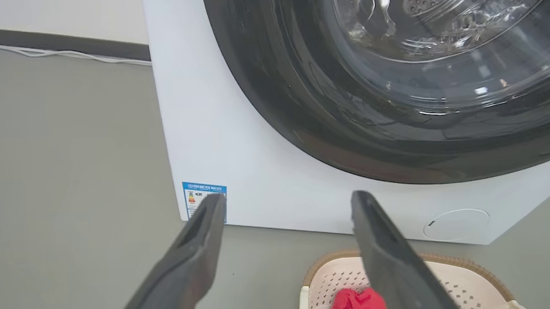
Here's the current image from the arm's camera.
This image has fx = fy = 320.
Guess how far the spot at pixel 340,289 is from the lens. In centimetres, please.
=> 46.1 centimetres
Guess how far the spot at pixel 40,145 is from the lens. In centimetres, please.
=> 64.8 centimetres
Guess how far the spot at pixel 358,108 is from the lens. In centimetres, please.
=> 34.8 centimetres
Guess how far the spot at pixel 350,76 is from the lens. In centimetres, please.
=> 33.2 centimetres
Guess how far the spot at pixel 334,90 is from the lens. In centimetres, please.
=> 33.6 centimetres
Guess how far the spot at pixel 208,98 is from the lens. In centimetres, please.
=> 36.7 centimetres
